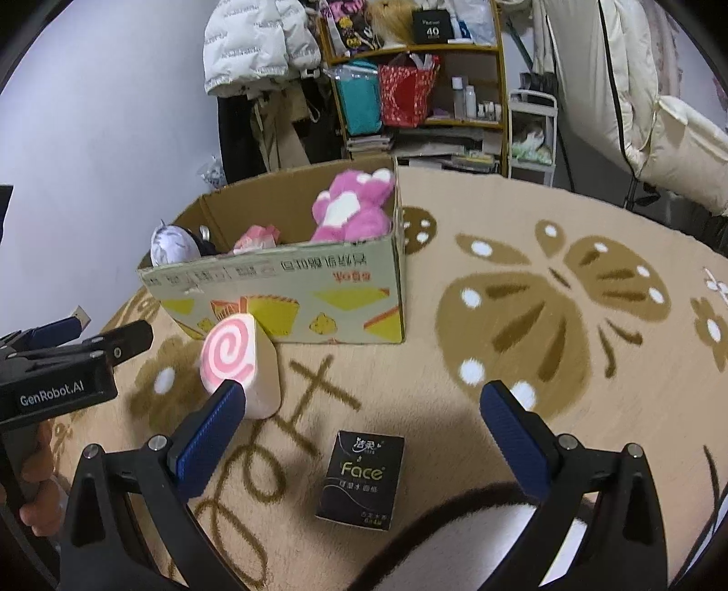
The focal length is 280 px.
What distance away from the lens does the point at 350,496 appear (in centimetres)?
14.1

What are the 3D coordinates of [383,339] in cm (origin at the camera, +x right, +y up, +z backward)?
(1.7, -3.2, -23.6)

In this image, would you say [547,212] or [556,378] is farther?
[547,212]

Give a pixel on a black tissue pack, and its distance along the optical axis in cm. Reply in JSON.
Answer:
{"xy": [361, 479], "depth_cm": 14.8}

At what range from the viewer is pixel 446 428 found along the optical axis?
0.181 m

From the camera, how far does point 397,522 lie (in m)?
0.140

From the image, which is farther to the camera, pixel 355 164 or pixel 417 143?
pixel 417 143

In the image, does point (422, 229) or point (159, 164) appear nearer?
point (422, 229)

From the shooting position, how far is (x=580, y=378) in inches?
6.92

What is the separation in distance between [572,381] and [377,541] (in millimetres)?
190

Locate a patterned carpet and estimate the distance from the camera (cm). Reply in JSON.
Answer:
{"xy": [523, 218], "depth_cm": 34.2}

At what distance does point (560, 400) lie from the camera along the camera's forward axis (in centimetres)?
17.0

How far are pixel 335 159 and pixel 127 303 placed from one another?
1090mm

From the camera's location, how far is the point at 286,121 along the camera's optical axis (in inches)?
39.08

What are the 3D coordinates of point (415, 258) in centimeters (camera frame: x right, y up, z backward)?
(5.8, 4.8, -30.8)

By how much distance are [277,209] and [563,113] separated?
3.790 ft

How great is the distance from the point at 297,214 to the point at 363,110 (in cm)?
90.0

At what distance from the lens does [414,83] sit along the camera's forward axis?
30.13 inches

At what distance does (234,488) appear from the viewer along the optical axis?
0.163 metres
